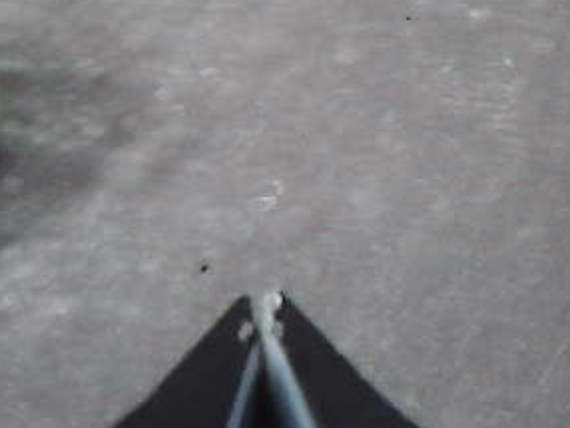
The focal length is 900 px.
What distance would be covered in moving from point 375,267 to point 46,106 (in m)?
0.220

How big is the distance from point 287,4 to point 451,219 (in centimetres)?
24.2

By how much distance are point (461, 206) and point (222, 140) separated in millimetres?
121

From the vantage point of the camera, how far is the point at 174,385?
101 millimetres

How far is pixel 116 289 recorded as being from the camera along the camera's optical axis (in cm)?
34.4

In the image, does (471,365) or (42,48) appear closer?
(471,365)

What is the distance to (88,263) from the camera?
0.358 m

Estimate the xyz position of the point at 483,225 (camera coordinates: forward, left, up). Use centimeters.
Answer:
(35.3, -7.7, -0.4)

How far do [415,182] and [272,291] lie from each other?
88mm

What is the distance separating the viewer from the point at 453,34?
1.618ft

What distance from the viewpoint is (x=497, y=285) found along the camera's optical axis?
1.068 ft

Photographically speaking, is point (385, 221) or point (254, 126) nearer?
point (385, 221)

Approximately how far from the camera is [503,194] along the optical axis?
0.368m

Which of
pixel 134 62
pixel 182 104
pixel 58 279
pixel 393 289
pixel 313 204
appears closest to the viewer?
pixel 393 289

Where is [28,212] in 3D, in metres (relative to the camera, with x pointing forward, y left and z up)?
(0.391, 0.112, 0.001)

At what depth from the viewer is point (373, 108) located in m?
0.435

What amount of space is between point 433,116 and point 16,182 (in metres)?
0.197

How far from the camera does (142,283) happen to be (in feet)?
1.133

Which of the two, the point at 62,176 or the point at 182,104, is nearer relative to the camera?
the point at 62,176

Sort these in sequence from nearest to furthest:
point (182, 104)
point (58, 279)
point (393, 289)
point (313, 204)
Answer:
1. point (393, 289)
2. point (58, 279)
3. point (313, 204)
4. point (182, 104)

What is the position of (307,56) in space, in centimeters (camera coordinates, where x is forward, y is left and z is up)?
(49.0, -1.3, 8.7)

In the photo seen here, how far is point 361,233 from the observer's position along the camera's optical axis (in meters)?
0.357

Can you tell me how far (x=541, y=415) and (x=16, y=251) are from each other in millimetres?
212
